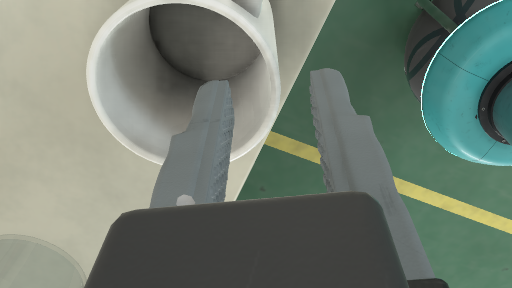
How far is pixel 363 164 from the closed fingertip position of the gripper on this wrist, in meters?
0.067

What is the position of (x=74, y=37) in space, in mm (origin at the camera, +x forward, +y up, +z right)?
(273, 65, -111)

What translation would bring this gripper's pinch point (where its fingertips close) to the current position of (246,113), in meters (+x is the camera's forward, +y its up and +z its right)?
(0.056, -0.003, -0.010)

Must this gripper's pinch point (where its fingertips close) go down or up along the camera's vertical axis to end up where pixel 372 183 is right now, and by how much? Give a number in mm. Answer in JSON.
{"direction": "down", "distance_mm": 27}

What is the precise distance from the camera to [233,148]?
0.670 feet

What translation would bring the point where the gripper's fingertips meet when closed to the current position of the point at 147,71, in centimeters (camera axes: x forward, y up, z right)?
(7.7, 2.1, -6.5)

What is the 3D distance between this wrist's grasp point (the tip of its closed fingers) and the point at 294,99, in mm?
1131

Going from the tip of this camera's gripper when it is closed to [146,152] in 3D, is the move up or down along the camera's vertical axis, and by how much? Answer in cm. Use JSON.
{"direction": "down", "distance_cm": 2.2}

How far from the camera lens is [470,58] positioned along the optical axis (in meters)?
0.803

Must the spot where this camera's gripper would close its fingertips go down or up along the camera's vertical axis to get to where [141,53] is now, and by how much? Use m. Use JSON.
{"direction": "up", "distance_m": 0.031}

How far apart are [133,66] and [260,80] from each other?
6.6cm

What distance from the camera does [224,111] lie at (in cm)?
14.6

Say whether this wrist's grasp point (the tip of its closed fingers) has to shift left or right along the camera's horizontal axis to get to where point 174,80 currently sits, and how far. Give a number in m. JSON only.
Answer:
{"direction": "left", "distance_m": 0.054}

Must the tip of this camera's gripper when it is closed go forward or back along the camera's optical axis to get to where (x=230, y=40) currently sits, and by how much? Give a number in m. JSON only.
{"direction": "forward", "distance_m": 0.097}

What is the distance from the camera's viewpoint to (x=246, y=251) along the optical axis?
44 mm

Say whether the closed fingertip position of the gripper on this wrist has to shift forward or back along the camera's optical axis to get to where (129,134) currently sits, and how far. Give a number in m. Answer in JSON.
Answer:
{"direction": "forward", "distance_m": 0.035}

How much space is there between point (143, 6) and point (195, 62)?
0.105m

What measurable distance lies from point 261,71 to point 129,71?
6.8cm

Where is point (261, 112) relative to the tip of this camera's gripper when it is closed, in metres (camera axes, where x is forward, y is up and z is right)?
(0.036, -0.004, -0.003)

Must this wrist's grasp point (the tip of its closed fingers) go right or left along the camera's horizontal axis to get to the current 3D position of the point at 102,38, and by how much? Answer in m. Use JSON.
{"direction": "left", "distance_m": 0.065}
